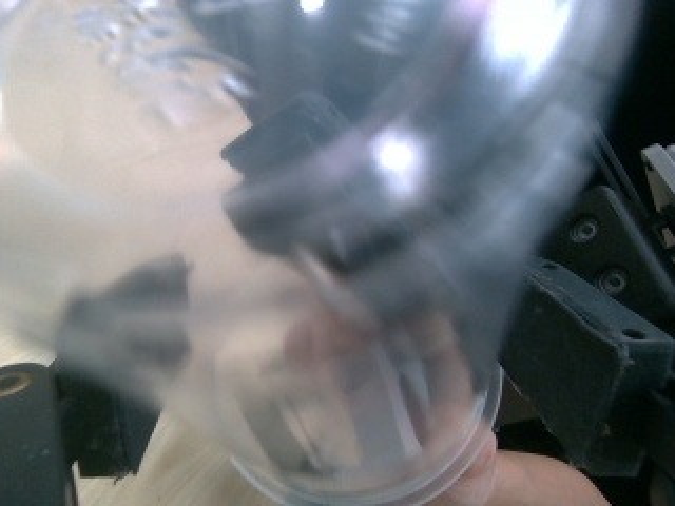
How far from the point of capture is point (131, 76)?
0.183 meters

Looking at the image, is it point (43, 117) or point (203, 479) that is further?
point (203, 479)

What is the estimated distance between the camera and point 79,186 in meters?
0.170

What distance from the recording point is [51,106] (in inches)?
6.83

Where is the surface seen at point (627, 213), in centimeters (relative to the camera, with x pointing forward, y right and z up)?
(14.6, 8.7, 1.2)

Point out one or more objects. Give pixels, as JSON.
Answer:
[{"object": "cup", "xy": [165, 211]}]

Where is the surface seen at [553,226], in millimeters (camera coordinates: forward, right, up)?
(154, 69, 9)

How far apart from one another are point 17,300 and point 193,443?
0.361ft

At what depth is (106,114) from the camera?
7.05 inches

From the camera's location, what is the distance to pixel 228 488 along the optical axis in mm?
235

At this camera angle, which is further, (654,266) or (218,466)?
(218,466)

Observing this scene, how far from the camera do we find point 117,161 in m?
0.175

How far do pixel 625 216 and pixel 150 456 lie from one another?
20.9cm

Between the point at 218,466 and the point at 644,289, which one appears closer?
the point at 644,289

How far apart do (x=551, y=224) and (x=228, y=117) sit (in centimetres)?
12.9

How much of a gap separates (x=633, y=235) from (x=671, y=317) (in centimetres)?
2.5

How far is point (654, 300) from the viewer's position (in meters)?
0.134

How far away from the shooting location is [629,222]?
144mm
